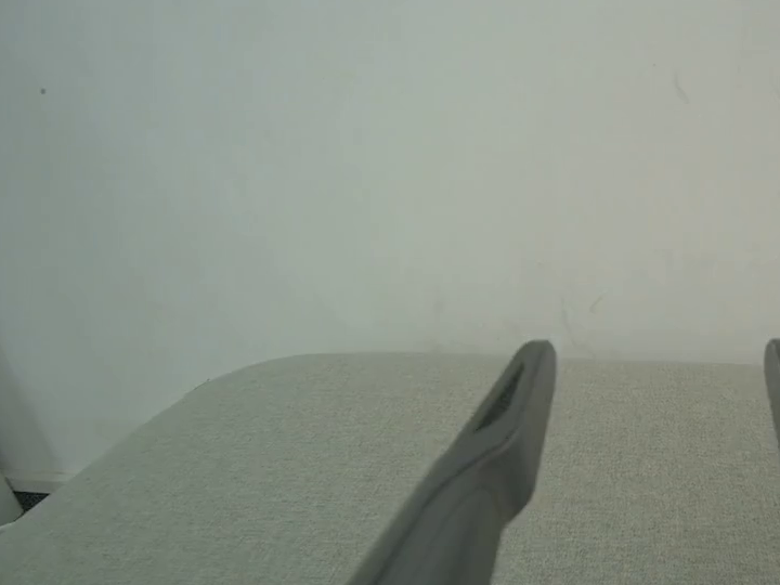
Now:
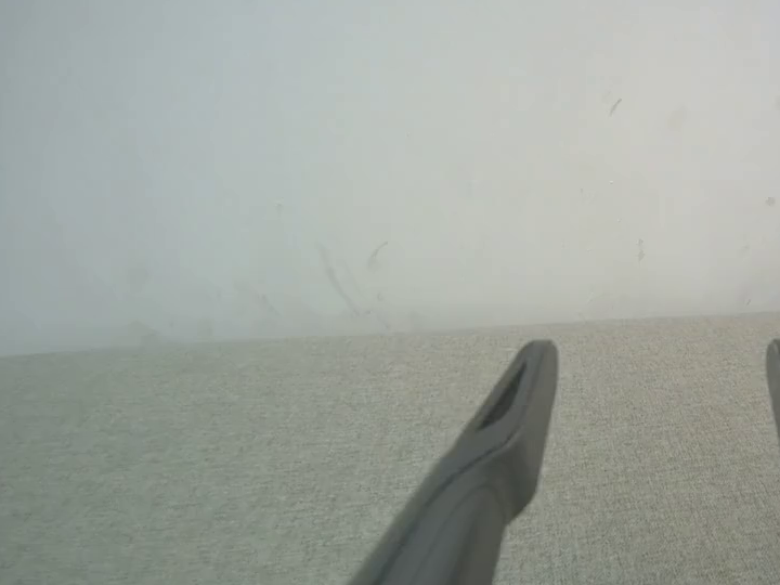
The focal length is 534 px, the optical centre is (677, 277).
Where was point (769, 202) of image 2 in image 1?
out of view
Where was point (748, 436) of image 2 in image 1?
out of view
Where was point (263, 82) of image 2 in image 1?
[547, 177]
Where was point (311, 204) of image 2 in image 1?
[560, 261]
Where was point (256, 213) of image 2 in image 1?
[523, 265]
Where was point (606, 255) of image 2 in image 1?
[766, 314]
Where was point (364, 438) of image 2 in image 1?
[620, 423]
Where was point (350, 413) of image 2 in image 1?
[606, 407]
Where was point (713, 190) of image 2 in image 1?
out of view
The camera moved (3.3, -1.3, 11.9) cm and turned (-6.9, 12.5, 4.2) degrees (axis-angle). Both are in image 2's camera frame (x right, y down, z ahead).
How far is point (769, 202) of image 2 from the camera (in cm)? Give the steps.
Match in image 1: out of view, so can't triangulate
Depth ≈ 51.5 cm
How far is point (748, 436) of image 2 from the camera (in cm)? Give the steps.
Match in image 1: out of view, so can't triangulate
Depth ≈ 25.7 cm
